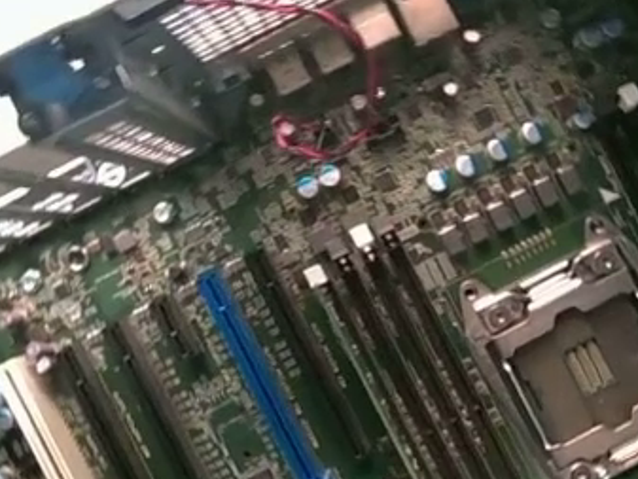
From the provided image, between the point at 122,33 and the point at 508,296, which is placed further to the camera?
the point at 508,296

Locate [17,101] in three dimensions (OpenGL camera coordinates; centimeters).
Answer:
(-7.4, 3.4, -19.0)

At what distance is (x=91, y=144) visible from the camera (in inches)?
8.40

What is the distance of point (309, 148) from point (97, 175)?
80 millimetres

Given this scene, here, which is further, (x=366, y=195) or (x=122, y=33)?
(x=366, y=195)

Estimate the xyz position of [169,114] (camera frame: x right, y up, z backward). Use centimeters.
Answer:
(-4.4, 3.8, -22.8)

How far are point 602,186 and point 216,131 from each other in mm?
154

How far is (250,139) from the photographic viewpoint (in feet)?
0.98

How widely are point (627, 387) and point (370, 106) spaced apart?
150 millimetres

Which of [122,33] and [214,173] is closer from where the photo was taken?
[122,33]

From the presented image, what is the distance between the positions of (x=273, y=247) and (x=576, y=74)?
5.45 inches

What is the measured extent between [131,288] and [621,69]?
0.21m

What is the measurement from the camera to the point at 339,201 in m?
0.29

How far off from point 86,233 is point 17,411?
0.233 feet

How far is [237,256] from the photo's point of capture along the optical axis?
0.30 meters

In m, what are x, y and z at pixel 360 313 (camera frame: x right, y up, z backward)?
(0.017, -0.029, -0.293)

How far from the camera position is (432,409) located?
29.2 cm

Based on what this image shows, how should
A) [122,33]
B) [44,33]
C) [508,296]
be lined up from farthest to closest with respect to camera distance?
[508,296] → [122,33] → [44,33]

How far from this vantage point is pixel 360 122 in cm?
29.4

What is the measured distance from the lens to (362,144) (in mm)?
294

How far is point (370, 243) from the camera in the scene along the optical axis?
278 millimetres

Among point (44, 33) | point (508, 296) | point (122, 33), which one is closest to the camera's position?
point (44, 33)

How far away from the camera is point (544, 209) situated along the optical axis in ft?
0.95
